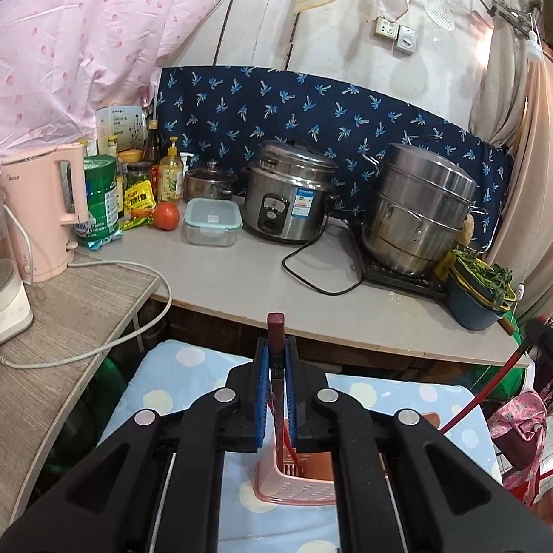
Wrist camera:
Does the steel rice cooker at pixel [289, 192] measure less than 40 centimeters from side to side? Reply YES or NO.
YES.

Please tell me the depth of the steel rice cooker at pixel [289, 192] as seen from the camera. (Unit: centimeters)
Its depth is about 64 centimeters.

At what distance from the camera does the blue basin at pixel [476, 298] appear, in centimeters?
It's roughly 53 centimeters from the lens.

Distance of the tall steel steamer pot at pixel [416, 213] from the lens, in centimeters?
It's 54 centimeters away.

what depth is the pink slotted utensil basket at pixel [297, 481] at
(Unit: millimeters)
Its depth is about 165 millimeters.

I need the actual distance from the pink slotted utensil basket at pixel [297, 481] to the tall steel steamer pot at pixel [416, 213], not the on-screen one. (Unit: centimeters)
It comes to 58 centimeters.

